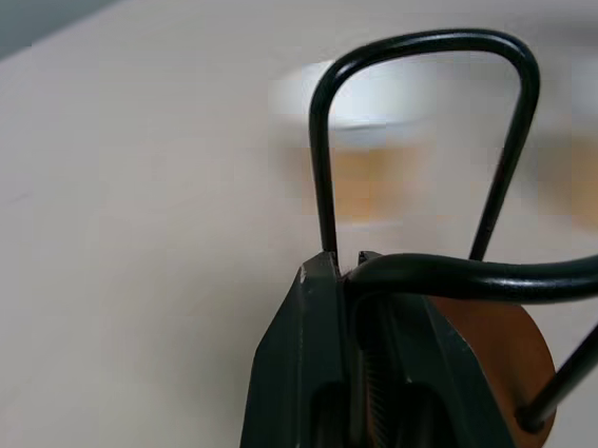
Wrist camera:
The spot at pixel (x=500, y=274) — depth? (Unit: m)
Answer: 0.062 m
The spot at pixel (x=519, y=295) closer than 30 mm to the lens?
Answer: no
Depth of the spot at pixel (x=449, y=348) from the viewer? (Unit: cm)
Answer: 6.4 cm
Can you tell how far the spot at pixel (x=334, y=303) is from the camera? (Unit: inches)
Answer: 2.8 in
